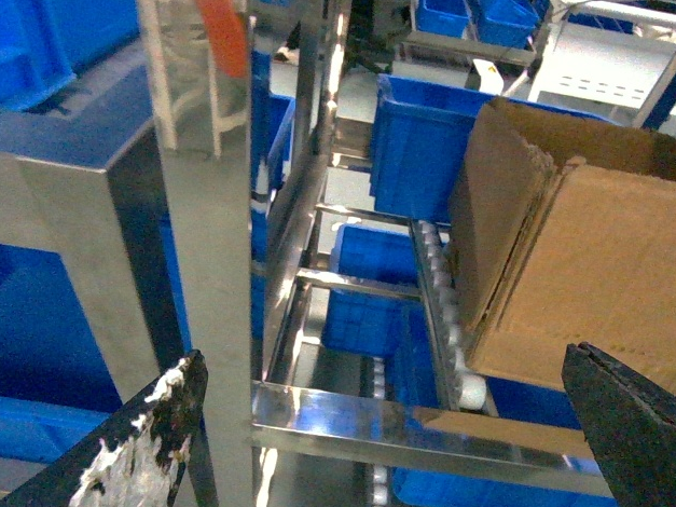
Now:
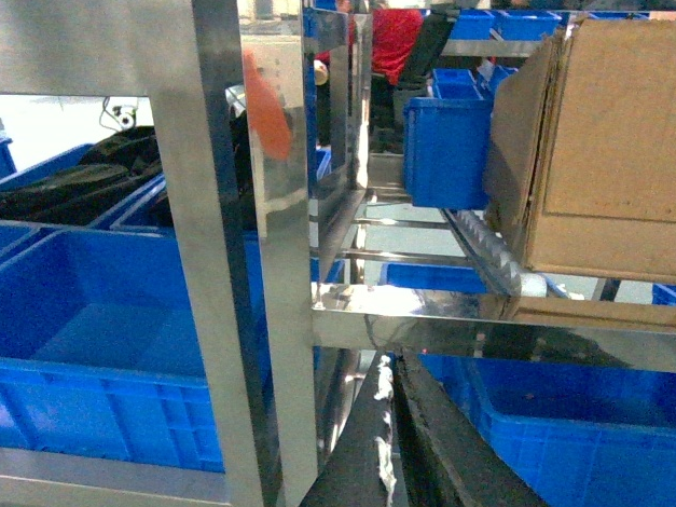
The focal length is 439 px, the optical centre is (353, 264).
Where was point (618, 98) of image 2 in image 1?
[593, 246]
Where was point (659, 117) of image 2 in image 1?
[628, 269]
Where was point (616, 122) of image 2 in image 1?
[585, 267]
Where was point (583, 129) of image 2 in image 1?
[551, 268]
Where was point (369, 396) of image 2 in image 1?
on the gripper
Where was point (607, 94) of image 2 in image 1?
[583, 240]
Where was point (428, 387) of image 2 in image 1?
on the gripper
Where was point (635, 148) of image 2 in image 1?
[598, 292]
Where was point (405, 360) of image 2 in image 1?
on the gripper
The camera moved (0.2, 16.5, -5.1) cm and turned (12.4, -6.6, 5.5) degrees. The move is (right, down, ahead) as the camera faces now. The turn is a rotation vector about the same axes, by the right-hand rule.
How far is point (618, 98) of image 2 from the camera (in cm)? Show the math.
Same point in image 1: (593, 246)
Lens distortion: small
With the camera's turn undone = (593, 246) rotated by (-12.4, 6.6, -5.5) degrees = (668, 316)
Shift in y = 316 - 98 = 218 px
Pixels from centre = 316 - 264 = 52 px
Depth = (focal length × move down - pixels from centre × move ahead) / shift = (439 × 16.5 - 52 × (-5.1)) / 218 = (7243.5 - (-265.2)) / 218 = 7508.7 / 218 = 34.4 cm
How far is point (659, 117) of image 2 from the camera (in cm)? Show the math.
Same point in image 1: (628, 269)
Lens distortion: small
With the camera's turn undone = (628, 269) rotated by (-12.4, 6.6, -5.5) degrees = (715, 338)
Shift in y = 338 - 117 = 221 px
Pixels from centre = 338 - 264 = 74 px
Depth = (focal length × move down - pixels from centre × move ahead) / shift = (439 × 16.5 - 74 × (-5.1)) / 221 = (7243.5 - (-377.4)) / 221 = 7620.9 / 221 = 34.5 cm
